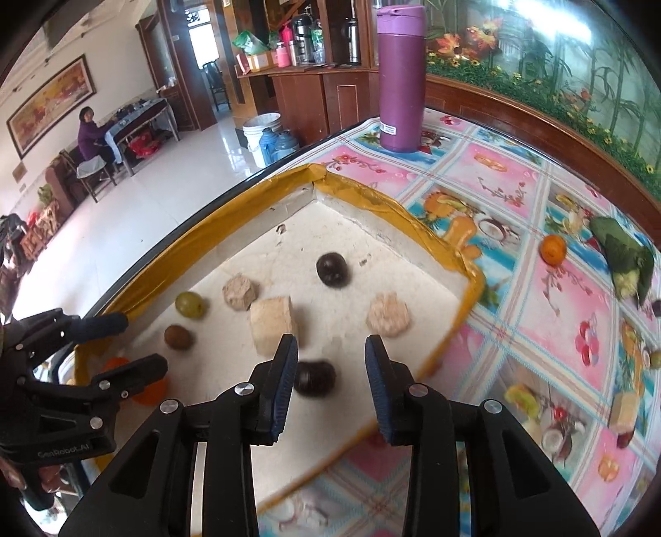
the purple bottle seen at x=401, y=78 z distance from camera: 9.2 inches
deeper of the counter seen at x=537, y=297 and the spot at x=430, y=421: the counter seen at x=537, y=297
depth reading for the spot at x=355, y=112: 45.7 inches
